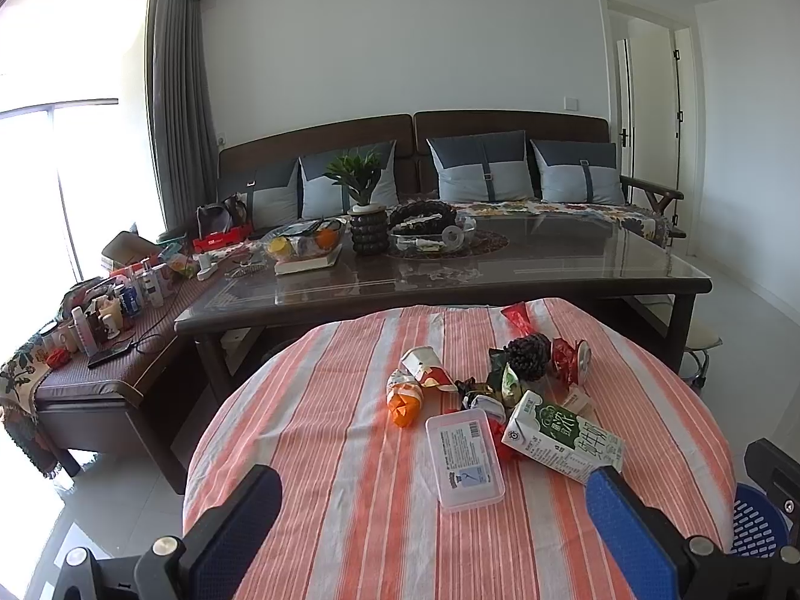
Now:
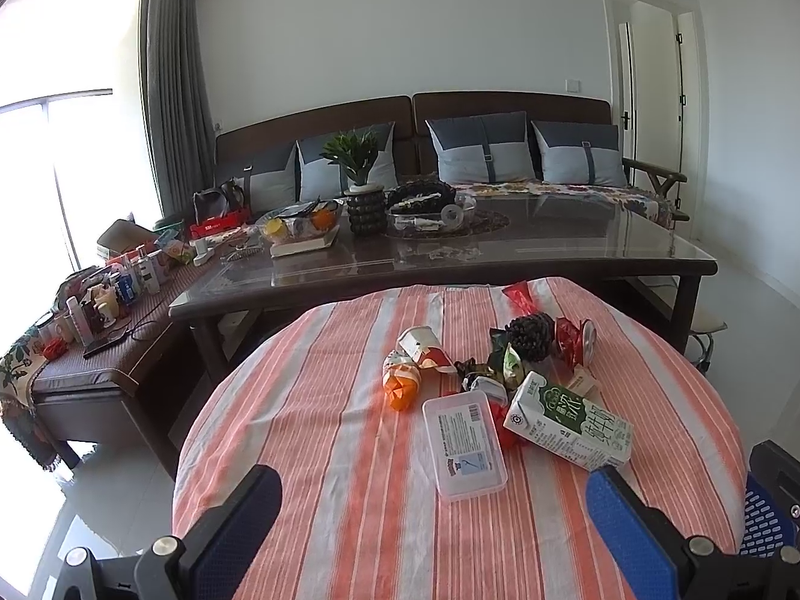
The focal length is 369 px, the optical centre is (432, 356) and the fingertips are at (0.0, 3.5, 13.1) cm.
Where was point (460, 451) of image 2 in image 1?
[460, 465]
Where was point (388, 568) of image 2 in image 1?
[392, 574]
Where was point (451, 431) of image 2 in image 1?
[452, 447]
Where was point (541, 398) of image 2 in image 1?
[537, 416]
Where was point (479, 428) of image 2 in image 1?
[479, 443]
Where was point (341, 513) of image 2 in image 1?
[347, 523]
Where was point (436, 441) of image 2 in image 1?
[438, 456]
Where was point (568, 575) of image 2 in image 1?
[562, 580]
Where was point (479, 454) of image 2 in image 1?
[478, 468]
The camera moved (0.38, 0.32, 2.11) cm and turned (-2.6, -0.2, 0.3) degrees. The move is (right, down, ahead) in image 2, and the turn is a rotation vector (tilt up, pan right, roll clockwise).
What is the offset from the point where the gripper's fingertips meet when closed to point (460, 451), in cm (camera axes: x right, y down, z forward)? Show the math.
Match in image 1: (460, 465)
Lens distortion: small
Without the rotation = (460, 465) rotated by (2.6, 0.2, -0.3) degrees = (461, 447)
Disparity in y = 447 - 451 = -4 px, too small to triangulate
Depth ≈ 29.5 cm
Right of the camera ≈ 2.3 cm
Down from the camera ≈ 7.8 cm
Offset = (right, down, depth) - fingertips = (2.3, 7.8, 29.5) - (0.0, 3.5, 13.1) = (2.3, 4.3, 16.4) cm
Between the fingers? no
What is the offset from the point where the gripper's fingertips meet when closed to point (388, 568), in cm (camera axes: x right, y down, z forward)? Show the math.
Match in image 1: (392, 574)
Lens distortion: too large to triangulate
Depth ≈ 25.2 cm
Right of the camera ≈ -3.4 cm
Down from the camera ≈ 16.4 cm
Offset = (right, down, depth) - fingertips = (-3.4, 16.4, 25.2) - (0.0, 3.5, 13.1) = (-3.4, 12.9, 12.1) cm
Between the fingers? no
